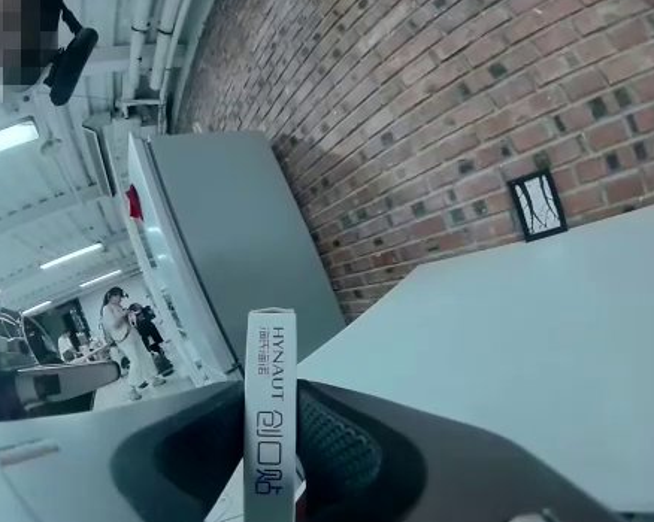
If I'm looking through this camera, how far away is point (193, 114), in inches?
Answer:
53.7 inches.
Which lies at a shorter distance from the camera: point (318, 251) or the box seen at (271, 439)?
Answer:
The box seen at (271, 439).
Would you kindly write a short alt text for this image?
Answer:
A robot gripper holding a slim white HYNAUT box in an indoor space with a brick wall.
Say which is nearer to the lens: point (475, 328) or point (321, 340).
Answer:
Point (475, 328).
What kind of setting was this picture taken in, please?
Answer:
It was taken indoors, in a large room with a brick wall, exposed ceiling pipes and long overhead lights.
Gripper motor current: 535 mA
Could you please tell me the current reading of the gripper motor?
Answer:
The gripper motor current is 535 mA.
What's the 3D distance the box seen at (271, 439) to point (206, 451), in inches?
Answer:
1.2 inches.
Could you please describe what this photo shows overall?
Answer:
A dark gripper holds a slim white box printed with HYNAUT and Chinese characters, in front of a large pale surface and a grey cabinet-like unit. A brick wall with a small black-framed picture near it fills much of the background. On the left, people can be seen further back in a room with bright ceiling lights.
